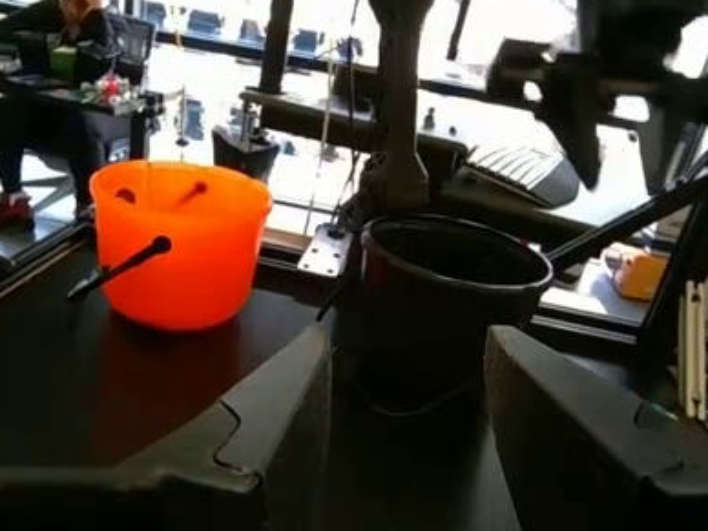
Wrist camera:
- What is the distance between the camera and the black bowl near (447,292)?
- Close to 477 millimetres.
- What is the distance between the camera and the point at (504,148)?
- Close to 1250 millimetres.
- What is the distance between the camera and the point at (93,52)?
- Close to 2016 millimetres.
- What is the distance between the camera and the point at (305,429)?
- Close to 83 millimetres.
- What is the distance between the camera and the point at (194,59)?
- Close to 3218 millimetres.
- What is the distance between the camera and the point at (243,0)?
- Close to 3099 millimetres.
